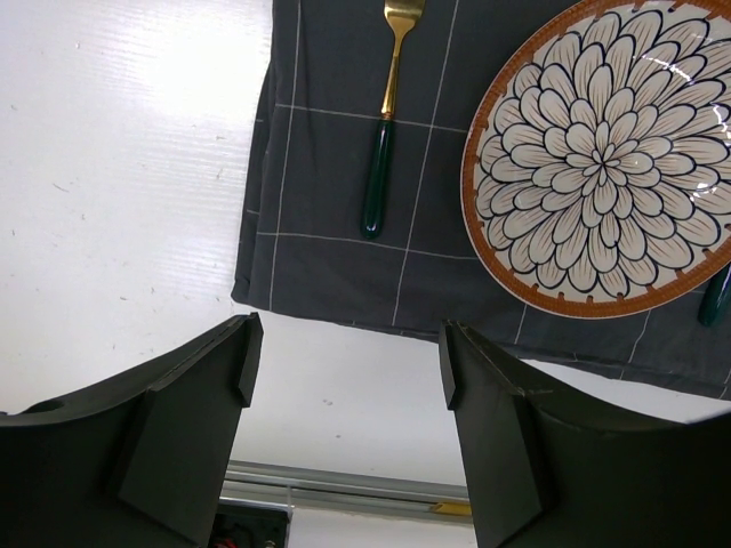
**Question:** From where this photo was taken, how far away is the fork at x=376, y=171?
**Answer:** 12.1 in

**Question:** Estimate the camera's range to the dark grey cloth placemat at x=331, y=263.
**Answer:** 13.3 in

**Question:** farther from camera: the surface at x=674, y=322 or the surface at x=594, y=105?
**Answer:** the surface at x=674, y=322

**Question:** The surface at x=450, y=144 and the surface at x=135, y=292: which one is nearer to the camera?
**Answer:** the surface at x=450, y=144

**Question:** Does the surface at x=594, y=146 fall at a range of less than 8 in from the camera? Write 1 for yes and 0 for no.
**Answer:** 0

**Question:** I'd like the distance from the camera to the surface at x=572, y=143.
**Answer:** 11.7 in

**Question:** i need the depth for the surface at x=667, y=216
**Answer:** 12.4 in

